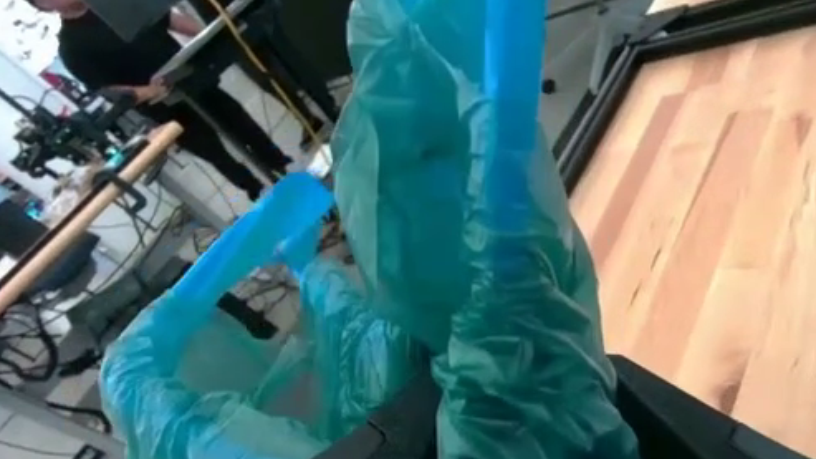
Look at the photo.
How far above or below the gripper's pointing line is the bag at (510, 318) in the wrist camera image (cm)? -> Looks like 2.4 cm up.
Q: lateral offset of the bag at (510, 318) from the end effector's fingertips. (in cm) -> 0.7 cm left.
